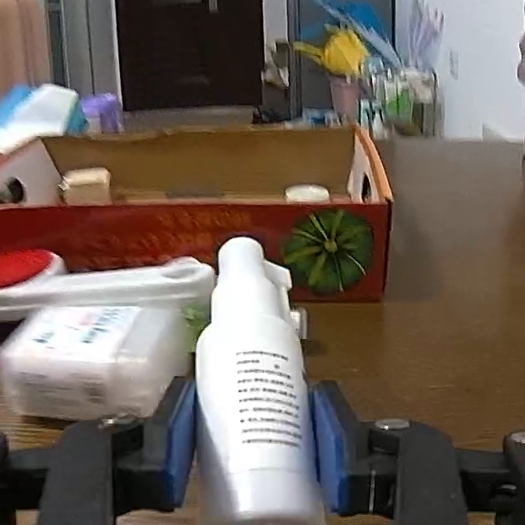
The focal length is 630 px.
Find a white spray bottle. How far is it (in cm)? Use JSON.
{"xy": [254, 439], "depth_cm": 11.9}
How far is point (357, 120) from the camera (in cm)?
273.3
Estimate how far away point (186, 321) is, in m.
0.33
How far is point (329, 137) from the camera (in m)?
0.60
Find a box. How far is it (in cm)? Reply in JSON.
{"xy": [232, 179], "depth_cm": 61.9}
